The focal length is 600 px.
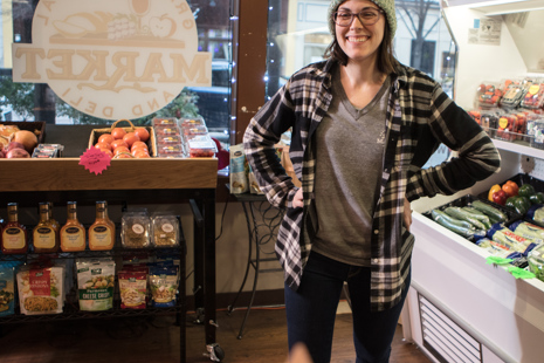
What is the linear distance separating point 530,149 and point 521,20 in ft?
2.65

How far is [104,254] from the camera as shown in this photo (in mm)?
3047

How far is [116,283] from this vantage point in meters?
3.34

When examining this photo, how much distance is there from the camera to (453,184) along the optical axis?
2.07m

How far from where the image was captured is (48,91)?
11.6 ft

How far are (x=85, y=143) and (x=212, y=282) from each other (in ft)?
3.35

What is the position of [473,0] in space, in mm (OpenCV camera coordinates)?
(986, -888, 2836)

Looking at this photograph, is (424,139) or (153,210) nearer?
(424,139)

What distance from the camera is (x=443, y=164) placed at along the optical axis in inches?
82.5

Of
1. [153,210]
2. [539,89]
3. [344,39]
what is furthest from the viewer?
[153,210]

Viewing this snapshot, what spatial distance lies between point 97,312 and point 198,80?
144cm

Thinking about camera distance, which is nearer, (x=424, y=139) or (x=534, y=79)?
(x=424, y=139)

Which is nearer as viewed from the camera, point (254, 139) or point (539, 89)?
point (254, 139)

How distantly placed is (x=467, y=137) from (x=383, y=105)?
13.0 inches

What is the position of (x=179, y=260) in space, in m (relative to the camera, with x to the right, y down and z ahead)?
(-0.46, 0.40, 3.13)

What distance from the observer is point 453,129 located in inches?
77.8

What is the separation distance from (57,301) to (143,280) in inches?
15.9

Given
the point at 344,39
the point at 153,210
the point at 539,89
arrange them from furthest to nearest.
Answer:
the point at 153,210 → the point at 539,89 → the point at 344,39

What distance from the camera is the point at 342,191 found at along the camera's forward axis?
1.93 m

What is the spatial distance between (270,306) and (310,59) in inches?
63.1

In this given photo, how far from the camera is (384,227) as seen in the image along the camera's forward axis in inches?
74.2

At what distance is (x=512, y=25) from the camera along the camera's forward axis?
3.02m

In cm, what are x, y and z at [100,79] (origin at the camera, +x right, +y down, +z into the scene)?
(-98, -59, 355)
